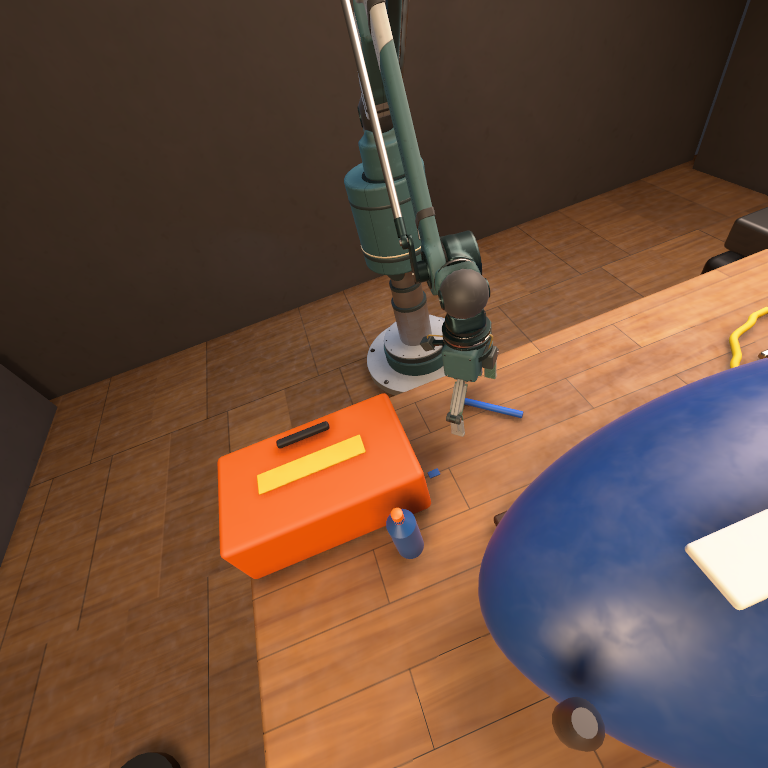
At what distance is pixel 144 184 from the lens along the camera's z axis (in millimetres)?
1931

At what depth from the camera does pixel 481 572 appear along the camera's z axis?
0.535 metres

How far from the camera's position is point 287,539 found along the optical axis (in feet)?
2.298

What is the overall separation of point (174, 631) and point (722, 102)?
399.3cm

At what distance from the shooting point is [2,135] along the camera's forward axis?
1.664 meters

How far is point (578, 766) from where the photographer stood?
0.526 metres

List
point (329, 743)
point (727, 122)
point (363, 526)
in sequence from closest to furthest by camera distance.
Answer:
point (329, 743) → point (363, 526) → point (727, 122)

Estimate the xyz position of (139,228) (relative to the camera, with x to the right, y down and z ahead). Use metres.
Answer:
(-1.262, -0.802, 2.050)

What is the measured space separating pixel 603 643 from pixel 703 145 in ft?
11.360

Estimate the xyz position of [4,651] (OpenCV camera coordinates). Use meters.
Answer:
(-1.459, 1.028, 1.528)

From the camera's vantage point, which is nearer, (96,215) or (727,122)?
(96,215)

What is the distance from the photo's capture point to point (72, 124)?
1.708 m

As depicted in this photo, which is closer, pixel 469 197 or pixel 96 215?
pixel 96 215

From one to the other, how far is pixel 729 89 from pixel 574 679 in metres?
3.408

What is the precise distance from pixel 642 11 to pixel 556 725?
10.196 feet

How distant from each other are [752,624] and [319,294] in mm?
2530

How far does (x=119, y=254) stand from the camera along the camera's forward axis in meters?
2.103

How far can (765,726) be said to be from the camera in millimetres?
355

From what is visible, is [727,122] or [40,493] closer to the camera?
[40,493]

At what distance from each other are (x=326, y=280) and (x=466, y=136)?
1160mm

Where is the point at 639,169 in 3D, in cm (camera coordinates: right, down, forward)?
(177.0, -148.6, 275.3)

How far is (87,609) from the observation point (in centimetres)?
156.9

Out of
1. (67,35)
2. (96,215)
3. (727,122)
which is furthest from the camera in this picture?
(727,122)
